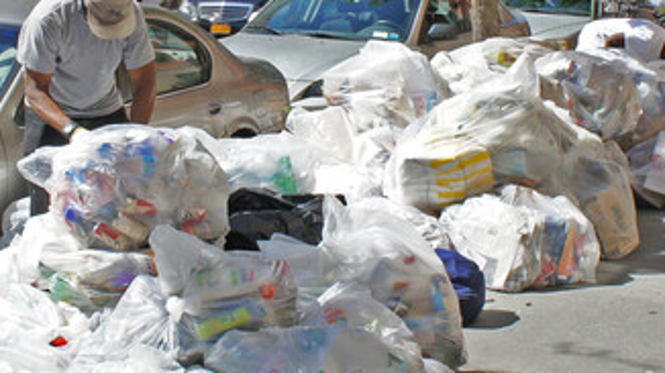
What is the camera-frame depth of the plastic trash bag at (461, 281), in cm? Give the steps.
Edges: (441, 247), (470, 326)
True size across the line of sight ≈ 37.8 cm
Size in pixels = sqrt((470 - 441)^2 + (326 - 247)^2) = 84 px
Focal length ≈ 1470 px
Distance from the camera = focal length * true size / size in pixels = 1470 * 37.8 / 84 = 661.5 cm
